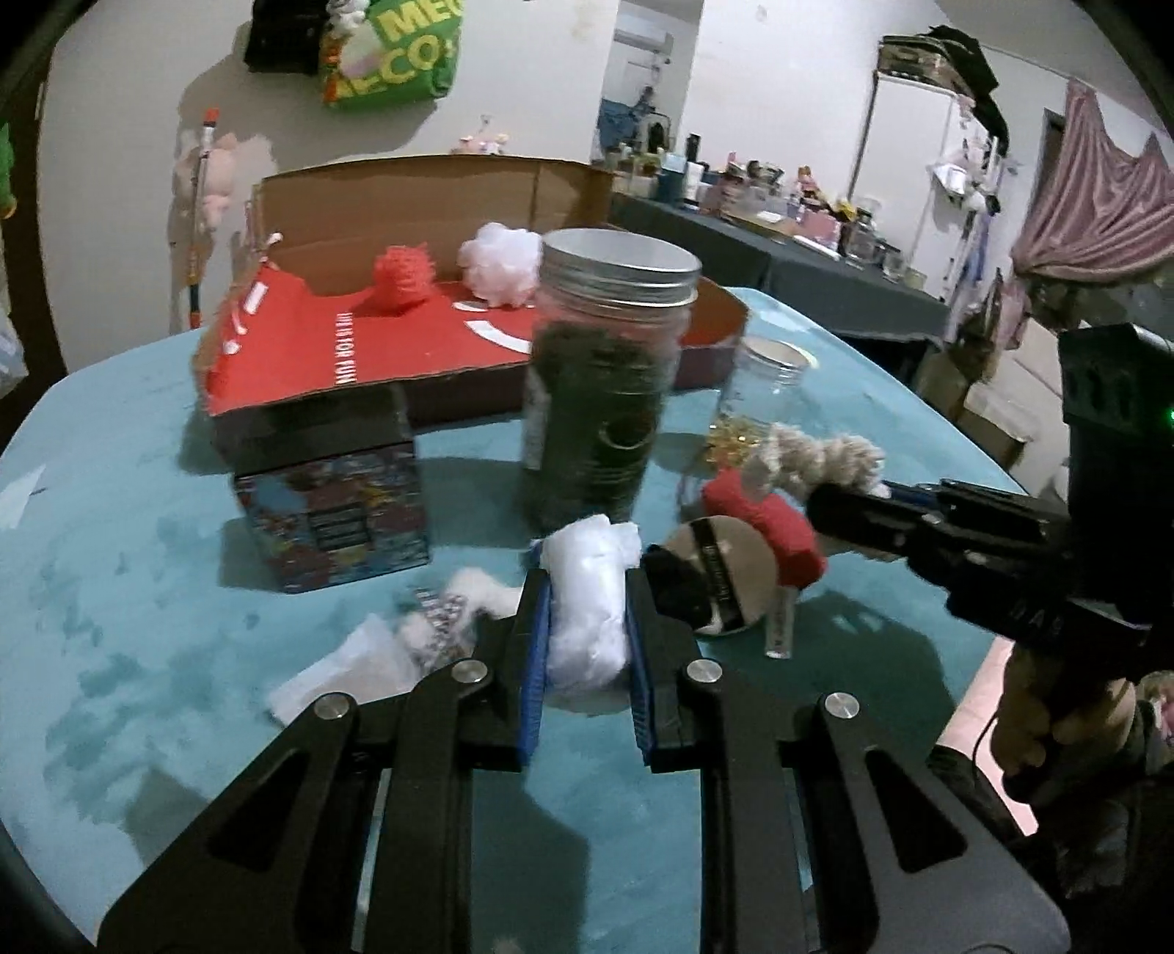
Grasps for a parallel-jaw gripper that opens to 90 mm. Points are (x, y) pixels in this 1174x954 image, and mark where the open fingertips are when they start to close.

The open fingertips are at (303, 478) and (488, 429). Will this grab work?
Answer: No

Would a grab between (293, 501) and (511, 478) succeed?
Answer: No

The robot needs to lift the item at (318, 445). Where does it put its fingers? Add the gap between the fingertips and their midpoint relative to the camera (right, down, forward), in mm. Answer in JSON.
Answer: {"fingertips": [[239, 516], [431, 457]], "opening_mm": 84, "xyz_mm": [-97, 7, 158]}

